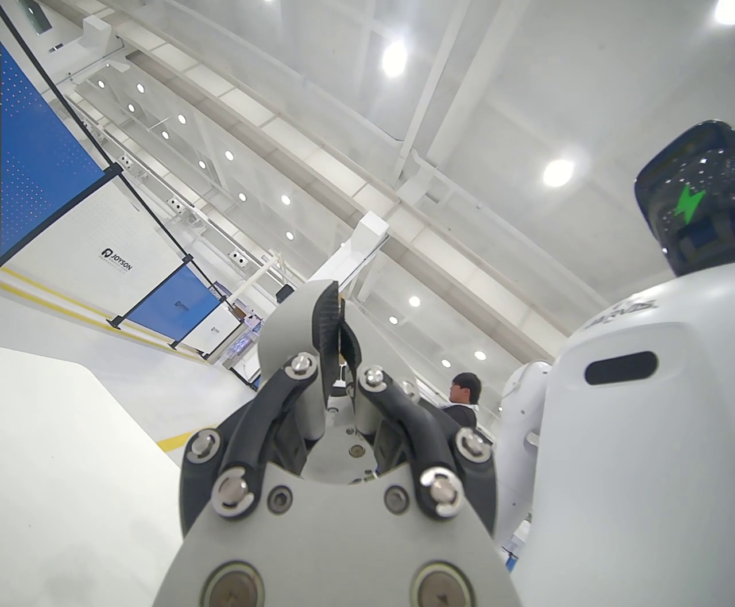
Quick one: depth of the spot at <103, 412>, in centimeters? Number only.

51.3

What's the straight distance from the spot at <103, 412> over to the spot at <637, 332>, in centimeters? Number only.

80.8

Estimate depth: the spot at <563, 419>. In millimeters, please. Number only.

262

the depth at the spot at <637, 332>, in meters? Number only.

0.220

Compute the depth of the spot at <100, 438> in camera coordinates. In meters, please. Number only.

0.445

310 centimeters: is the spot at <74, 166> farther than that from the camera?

No.

